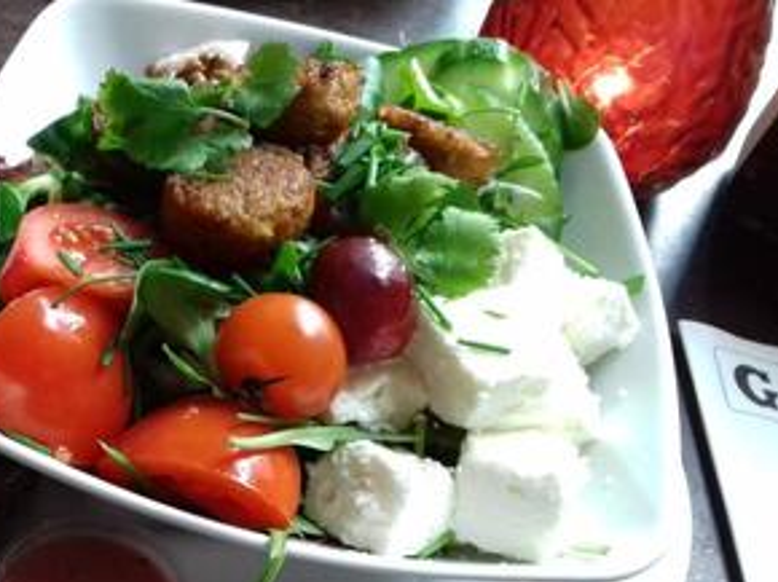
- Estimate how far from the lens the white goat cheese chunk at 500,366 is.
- 23 in
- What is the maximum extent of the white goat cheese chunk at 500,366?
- 2 in
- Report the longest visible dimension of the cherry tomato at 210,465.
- 2 in
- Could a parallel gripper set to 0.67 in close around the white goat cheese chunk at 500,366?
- no
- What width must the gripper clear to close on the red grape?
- 1 in
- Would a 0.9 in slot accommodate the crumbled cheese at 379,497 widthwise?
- no
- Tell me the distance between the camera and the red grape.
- 23 in
